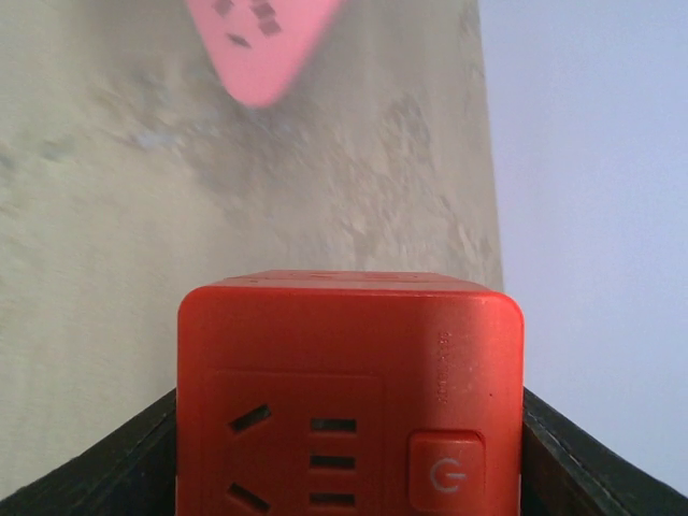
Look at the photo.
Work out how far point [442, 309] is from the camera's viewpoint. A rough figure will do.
Around 7 centimeters
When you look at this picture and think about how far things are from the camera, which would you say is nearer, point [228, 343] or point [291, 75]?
Point [228, 343]
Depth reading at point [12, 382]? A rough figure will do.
Around 17 centimeters
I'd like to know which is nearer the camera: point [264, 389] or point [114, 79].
Point [264, 389]
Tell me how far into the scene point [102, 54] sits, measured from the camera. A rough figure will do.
Around 21 centimeters
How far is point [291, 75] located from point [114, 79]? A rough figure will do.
Around 10 centimeters
